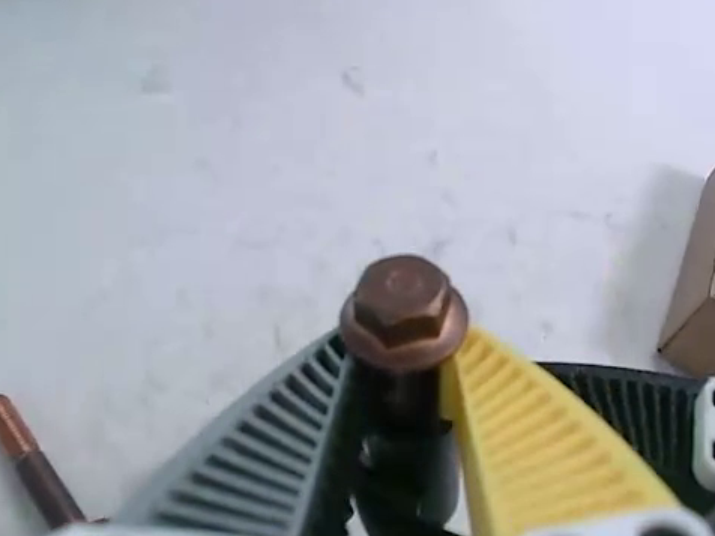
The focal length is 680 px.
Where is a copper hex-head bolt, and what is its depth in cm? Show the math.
Pixel: (404, 317)
Endpoints: (355, 288), (459, 346)
Apparent size = √((459 − 355)² + (346 − 288)²) = 119 px
True size ≈ 2.0 cm
Depth = focal length × true size / apparent size = 680 × 2.0 / 119 = 11.4 cm
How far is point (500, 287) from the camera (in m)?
0.350
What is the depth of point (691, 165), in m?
0.455
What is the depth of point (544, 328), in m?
0.339
